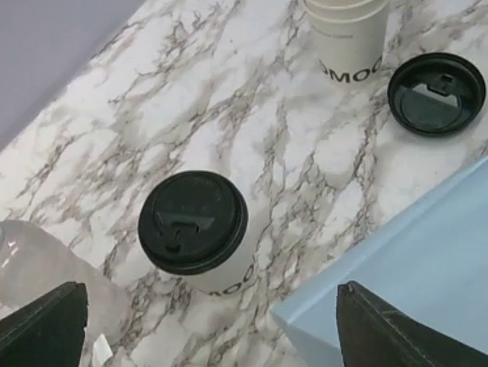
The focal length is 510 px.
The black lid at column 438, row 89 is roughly 0.091 m across.
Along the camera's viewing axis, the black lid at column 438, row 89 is 0.523 m out.
